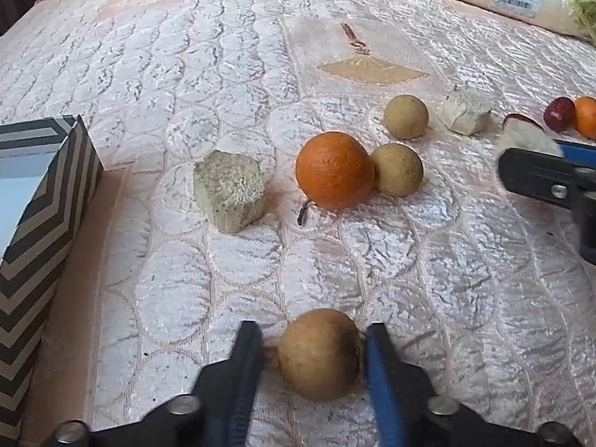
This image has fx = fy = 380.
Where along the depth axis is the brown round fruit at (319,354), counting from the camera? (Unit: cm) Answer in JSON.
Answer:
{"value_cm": 10.7}
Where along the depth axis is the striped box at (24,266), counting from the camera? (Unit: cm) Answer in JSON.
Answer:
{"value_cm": 10.7}
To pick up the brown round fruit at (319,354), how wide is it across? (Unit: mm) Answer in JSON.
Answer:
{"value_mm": 26}
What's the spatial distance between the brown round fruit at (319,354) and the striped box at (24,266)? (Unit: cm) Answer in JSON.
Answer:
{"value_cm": 10.6}
